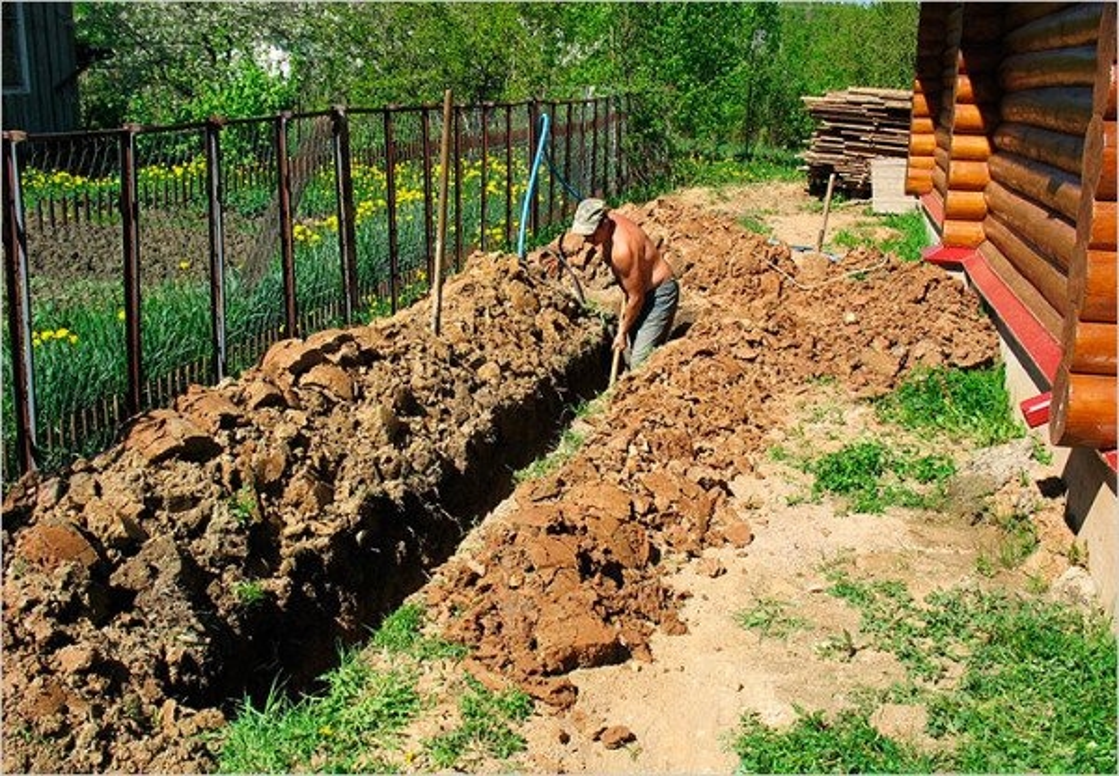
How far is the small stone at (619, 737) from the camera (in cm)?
466.8
